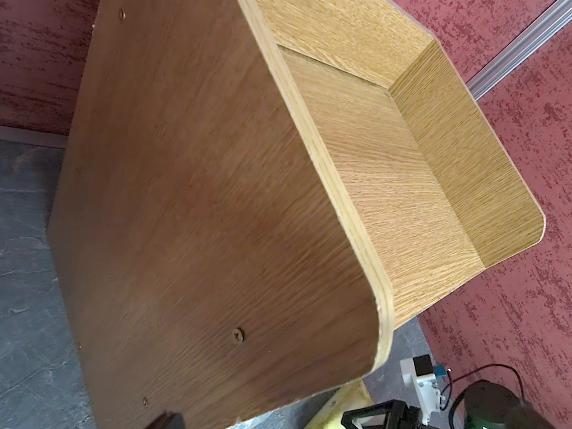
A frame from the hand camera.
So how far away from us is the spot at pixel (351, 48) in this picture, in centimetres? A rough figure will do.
35 cm, roughly.

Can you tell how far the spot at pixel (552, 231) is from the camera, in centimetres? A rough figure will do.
I'd estimate 60 cm.

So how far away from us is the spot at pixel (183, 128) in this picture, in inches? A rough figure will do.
Looks like 7 in.

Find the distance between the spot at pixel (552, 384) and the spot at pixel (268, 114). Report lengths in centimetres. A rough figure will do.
Estimated: 80 cm.

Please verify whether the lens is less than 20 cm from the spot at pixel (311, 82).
Nope

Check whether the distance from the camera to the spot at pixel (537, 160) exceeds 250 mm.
Yep

